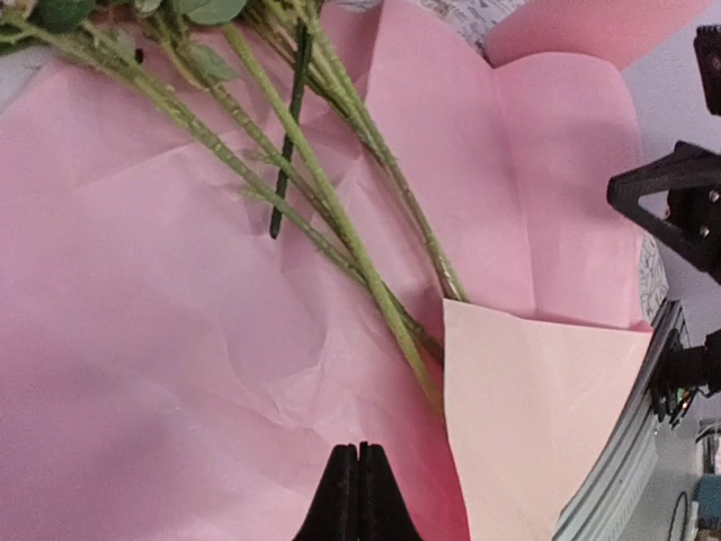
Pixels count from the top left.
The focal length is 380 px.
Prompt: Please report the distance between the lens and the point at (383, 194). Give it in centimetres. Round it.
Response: Approx. 22 centimetres.

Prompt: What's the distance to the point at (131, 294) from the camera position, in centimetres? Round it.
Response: Approx. 14 centimetres.

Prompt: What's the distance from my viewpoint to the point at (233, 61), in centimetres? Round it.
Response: Approx. 19 centimetres.

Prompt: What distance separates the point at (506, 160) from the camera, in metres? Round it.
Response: Approx. 0.31 metres.

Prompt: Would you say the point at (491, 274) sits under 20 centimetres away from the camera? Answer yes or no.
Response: No.

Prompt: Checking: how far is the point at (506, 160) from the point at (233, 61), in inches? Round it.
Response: Approx. 9 inches.

